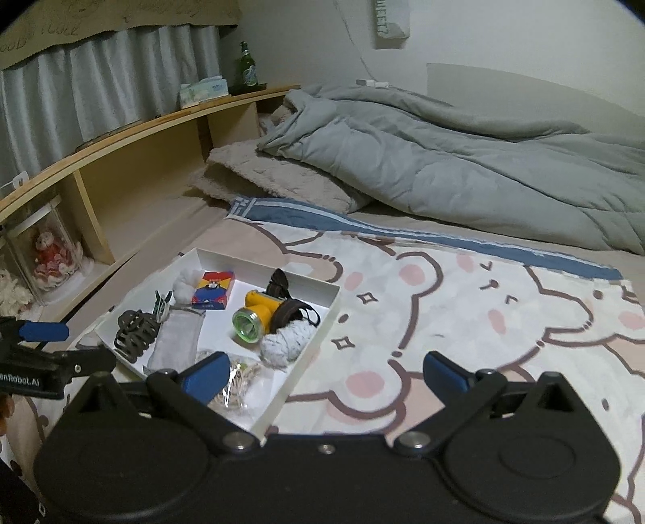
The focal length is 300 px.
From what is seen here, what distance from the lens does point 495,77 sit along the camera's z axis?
793 mm

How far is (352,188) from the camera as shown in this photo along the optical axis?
0.756 metres

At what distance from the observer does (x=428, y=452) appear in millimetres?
52

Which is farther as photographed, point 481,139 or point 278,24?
point 278,24

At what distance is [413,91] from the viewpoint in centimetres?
98.5

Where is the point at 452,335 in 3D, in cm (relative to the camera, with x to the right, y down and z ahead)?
(17.9, 7.9, 40.4)

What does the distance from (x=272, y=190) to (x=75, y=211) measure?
514 mm

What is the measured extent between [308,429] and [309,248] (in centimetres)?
37.5

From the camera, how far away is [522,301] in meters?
0.427

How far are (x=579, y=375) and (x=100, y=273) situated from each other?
37.37 inches

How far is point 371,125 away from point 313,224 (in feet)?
1.111

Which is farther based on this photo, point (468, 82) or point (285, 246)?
point (468, 82)

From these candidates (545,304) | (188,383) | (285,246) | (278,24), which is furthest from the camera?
(278,24)

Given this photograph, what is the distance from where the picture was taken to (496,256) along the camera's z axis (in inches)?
19.46

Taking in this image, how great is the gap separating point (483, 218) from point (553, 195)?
0.682ft

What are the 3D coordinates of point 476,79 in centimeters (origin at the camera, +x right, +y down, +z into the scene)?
(55.0, -74.9, 83.4)

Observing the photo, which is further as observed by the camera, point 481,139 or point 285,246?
point 481,139

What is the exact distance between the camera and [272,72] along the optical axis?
109.8cm

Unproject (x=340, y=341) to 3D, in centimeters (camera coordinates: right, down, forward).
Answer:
(1.7, 8.7, 42.9)

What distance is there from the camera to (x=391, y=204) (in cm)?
72.5

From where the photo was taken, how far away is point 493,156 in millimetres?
654

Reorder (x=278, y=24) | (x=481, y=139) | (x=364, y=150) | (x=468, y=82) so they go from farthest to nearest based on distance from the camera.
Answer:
1. (x=278, y=24)
2. (x=468, y=82)
3. (x=481, y=139)
4. (x=364, y=150)

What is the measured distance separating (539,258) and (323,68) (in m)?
1.103
